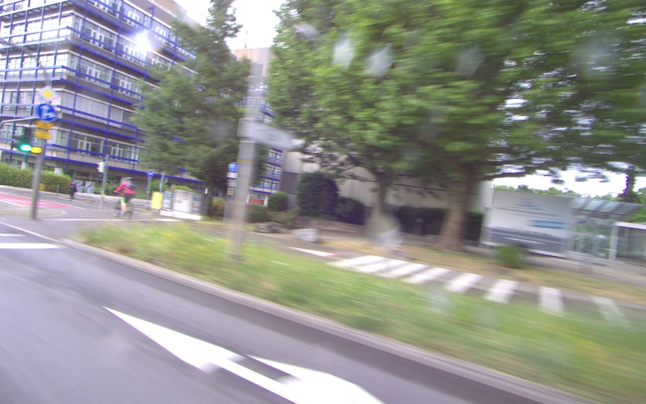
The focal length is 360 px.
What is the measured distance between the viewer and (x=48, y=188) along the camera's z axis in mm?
33525

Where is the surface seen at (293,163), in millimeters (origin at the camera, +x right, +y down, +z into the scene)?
(-2260, -2865, 28432)

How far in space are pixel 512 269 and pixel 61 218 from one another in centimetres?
1622

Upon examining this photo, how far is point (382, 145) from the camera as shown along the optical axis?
432 inches

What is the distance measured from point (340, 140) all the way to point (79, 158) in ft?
121

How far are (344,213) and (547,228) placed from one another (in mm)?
10826

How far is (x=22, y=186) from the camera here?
33433 millimetres

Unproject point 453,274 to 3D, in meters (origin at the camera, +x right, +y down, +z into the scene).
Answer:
(3.57, 1.91, 9.67)

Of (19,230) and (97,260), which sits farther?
(19,230)

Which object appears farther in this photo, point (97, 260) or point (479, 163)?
point (479, 163)

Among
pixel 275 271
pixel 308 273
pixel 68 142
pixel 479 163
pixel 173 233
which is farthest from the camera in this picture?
pixel 68 142

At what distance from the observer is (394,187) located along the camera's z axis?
64.0 feet

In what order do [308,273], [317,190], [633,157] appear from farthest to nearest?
[317,190] → [633,157] → [308,273]

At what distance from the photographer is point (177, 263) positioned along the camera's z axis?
22.8 feet

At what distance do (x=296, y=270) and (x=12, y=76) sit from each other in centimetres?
5406

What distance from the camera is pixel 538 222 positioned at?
12471mm

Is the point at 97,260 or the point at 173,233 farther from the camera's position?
the point at 173,233

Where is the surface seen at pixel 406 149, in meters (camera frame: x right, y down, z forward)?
(2.89, -1.74, 12.39)

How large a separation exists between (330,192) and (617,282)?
559 inches

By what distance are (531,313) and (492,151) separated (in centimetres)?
702

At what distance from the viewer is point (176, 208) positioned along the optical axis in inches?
753

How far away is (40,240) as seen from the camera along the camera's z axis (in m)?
9.03

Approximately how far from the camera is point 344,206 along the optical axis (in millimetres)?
20877
